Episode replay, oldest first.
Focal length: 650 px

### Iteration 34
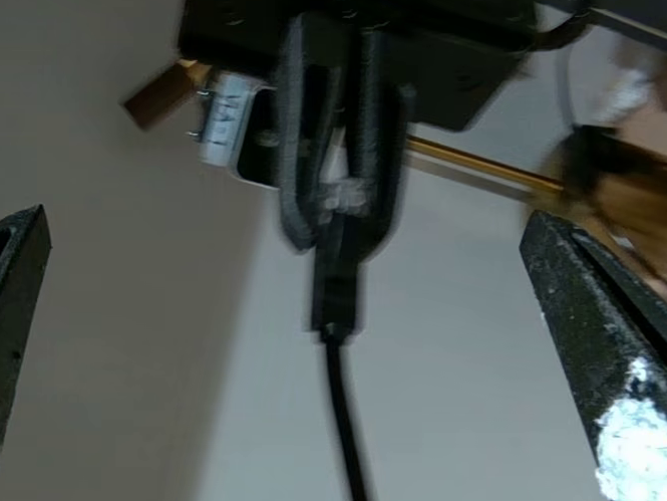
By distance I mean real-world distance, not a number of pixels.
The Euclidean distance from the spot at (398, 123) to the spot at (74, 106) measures 45cm.
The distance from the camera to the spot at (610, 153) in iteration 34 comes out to 63cm.

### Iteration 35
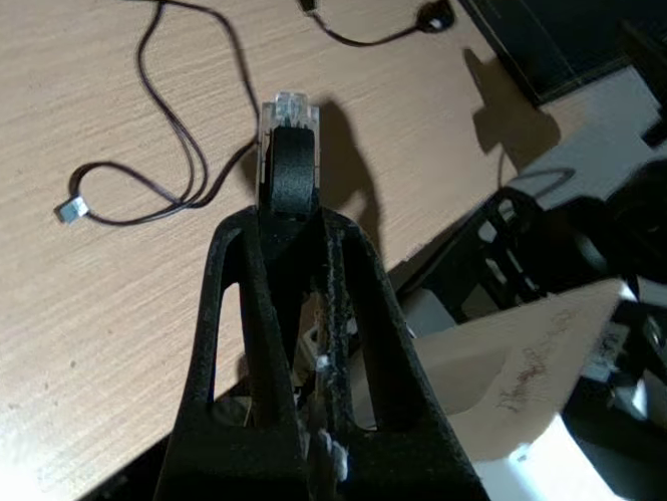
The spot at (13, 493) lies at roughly 34cm from the camera.
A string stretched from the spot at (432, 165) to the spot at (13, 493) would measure 46cm.
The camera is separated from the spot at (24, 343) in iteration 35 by 36cm.
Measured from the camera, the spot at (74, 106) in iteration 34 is 56cm away.
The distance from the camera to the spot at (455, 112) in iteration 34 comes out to 24cm.
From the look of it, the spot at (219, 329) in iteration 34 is 52cm from the camera.
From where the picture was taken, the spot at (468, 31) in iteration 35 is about 76cm away.
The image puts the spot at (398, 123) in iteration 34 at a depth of 20cm.
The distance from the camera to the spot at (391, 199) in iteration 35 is 60cm.
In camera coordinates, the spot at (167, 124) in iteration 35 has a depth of 47cm.
